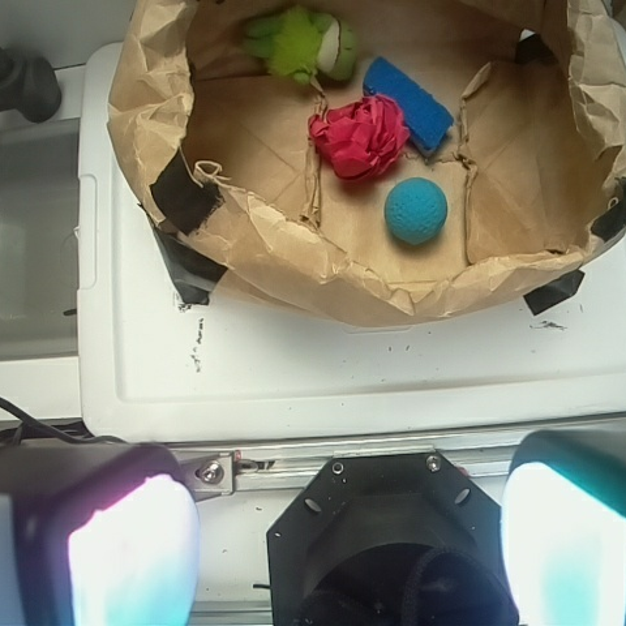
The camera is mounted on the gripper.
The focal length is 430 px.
Which one is farther, camera-wise: the rolled-down brown paper bag or the flat dark-blue block?
the flat dark-blue block

How far away from the viewer does the blue ball sit? I need it in cm.
about 26.8 centimeters

Any idea how wide the blue ball is? I need it in cm.
about 4.0 centimeters

distance the white tray at (365, 371) and the blue ball at (416, 211)
I need it in cm.
about 10.8 centimeters

